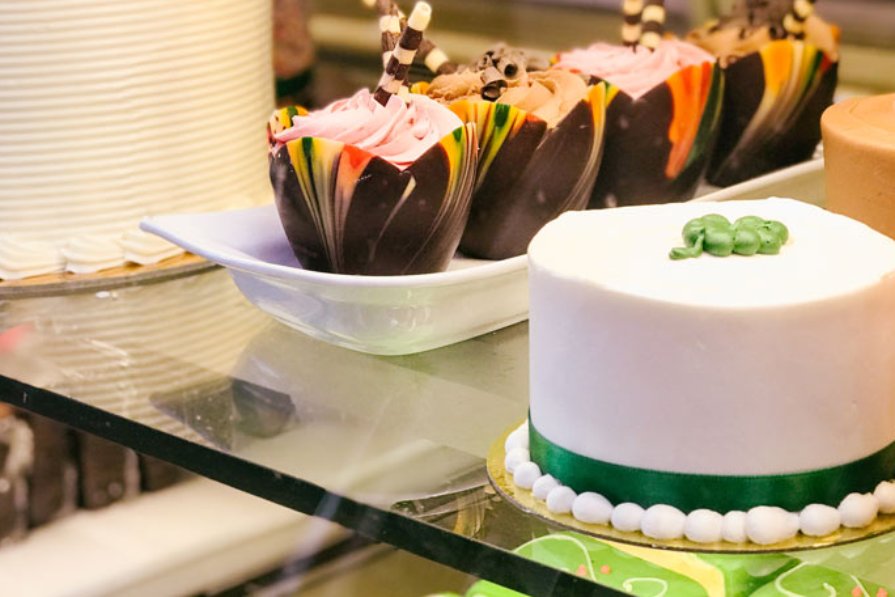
Tell me if the chocolate shell dessert near (374, 176) would slide into a 0.042 m opening without touching the sides. Write 1 for yes and 0 for no.
0
The chocolate shell dessert near (374, 176) or the cake near (719, 372), farther from camera?
The chocolate shell dessert is deeper.
Tell me the distance between the camera and the white ceramic dish near (352, 296).
Its depth is about 0.892 m.
I want to know how far the white ceramic dish near (352, 296) is from the cake near (719, 372).
About 0.195 m apart.
